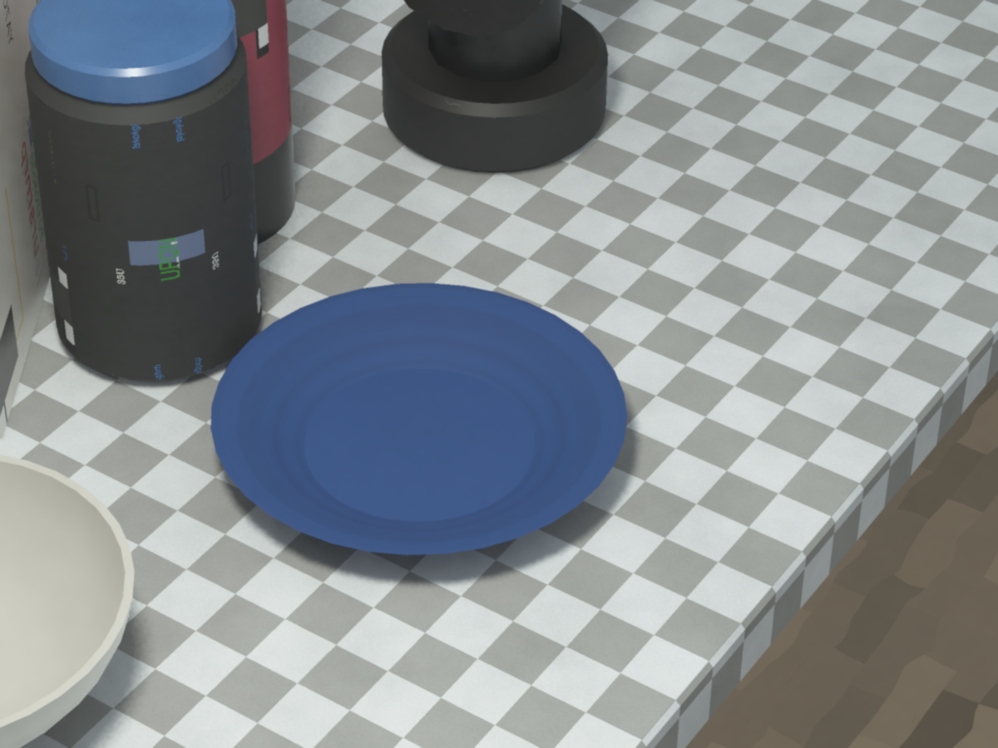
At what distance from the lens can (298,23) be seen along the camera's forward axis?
3.973 ft

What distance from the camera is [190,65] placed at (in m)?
0.931

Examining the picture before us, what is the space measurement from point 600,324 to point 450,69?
0.470ft

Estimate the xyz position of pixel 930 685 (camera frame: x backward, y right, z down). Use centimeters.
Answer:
(-219.0, 35.4, 25.5)

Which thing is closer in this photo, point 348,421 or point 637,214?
point 348,421

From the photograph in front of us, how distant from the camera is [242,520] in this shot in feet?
3.143

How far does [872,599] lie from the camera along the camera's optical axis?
2.265 metres

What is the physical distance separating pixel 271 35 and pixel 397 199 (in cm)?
10.6

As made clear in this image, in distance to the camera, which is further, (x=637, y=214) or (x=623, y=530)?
(x=637, y=214)

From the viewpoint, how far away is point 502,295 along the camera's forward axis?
1.028 m

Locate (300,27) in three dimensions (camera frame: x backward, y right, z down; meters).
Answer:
(-1.208, -0.090, -0.157)

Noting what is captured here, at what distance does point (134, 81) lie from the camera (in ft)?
3.037

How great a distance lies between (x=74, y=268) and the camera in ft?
3.231

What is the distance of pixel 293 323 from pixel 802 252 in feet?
0.705

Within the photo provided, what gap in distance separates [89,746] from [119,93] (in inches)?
8.91

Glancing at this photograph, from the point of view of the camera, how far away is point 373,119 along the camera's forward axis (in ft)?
3.783
